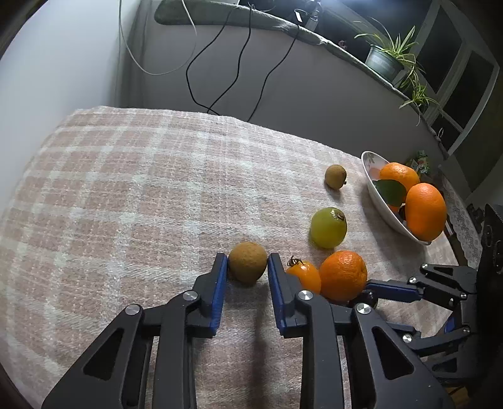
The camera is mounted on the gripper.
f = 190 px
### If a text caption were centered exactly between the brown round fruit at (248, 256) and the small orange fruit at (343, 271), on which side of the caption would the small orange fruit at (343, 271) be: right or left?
right

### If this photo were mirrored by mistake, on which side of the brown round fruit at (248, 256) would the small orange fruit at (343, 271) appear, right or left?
left

